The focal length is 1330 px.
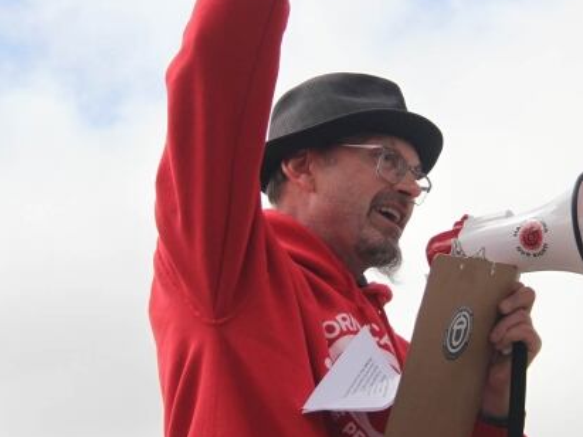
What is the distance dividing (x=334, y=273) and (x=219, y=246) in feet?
2.30

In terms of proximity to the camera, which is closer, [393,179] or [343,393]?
[343,393]

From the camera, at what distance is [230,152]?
9.71ft

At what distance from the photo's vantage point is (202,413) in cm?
303

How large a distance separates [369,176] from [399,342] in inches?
19.0

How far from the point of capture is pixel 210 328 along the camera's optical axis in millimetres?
3086

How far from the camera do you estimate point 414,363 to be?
298 cm

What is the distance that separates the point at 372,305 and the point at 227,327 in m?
0.78

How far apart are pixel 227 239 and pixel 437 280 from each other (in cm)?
48

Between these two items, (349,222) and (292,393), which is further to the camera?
(349,222)

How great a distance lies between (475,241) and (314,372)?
0.62 m

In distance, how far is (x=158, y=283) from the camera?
328cm

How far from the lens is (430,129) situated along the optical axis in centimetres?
395

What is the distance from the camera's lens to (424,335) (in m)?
2.99

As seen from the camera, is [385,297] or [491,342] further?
[385,297]

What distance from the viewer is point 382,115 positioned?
386cm

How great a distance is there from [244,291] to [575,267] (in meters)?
0.93

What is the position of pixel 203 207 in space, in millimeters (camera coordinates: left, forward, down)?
(194, 2966, -24)

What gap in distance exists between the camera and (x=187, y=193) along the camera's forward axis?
2991mm

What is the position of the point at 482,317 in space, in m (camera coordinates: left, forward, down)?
(-0.46, 3.17, 0.24)

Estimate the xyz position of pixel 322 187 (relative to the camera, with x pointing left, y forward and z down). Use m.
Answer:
(-0.09, 3.85, -0.09)
